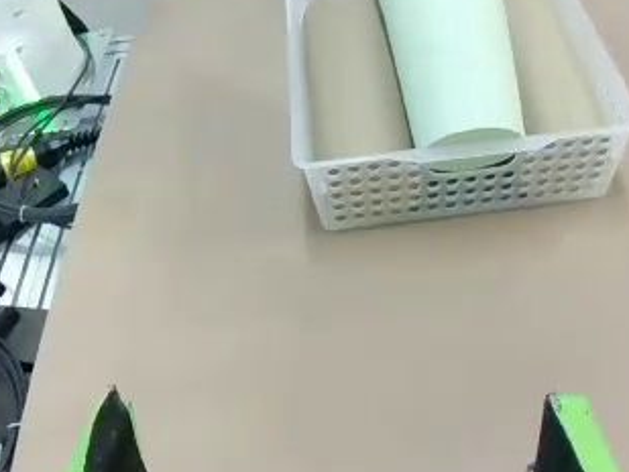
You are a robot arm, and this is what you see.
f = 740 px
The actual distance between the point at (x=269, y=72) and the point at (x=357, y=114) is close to 19.5 cm.
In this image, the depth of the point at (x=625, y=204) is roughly 46.3 cm.
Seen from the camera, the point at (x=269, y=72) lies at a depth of 62.2 cm.
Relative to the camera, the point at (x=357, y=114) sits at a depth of 45.0 cm.
